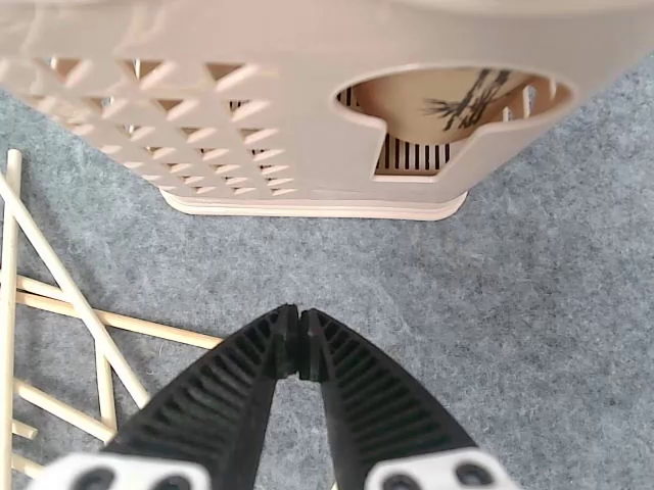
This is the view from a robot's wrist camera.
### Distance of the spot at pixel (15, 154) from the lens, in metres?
0.218 metres

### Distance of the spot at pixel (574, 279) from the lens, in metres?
0.210 metres

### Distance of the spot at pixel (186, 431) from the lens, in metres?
0.081 metres

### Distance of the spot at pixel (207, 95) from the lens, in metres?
0.100 metres

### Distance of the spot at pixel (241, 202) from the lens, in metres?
0.201 metres

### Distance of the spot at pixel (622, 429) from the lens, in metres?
0.200 metres

